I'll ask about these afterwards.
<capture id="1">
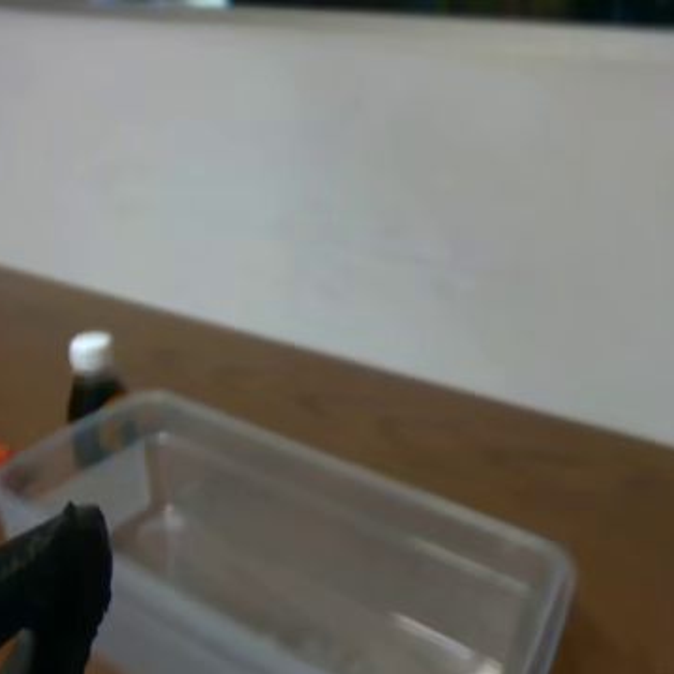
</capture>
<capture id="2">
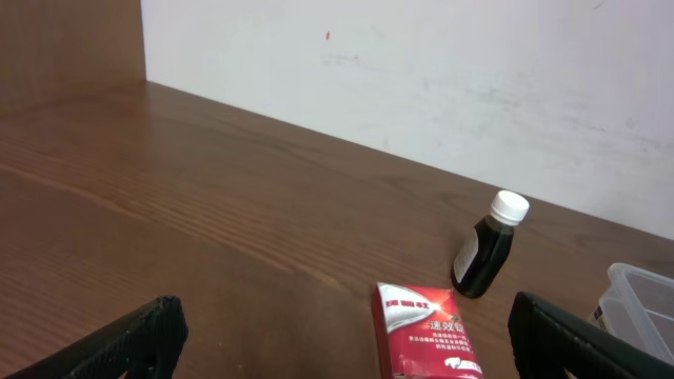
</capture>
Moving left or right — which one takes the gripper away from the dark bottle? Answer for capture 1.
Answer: right
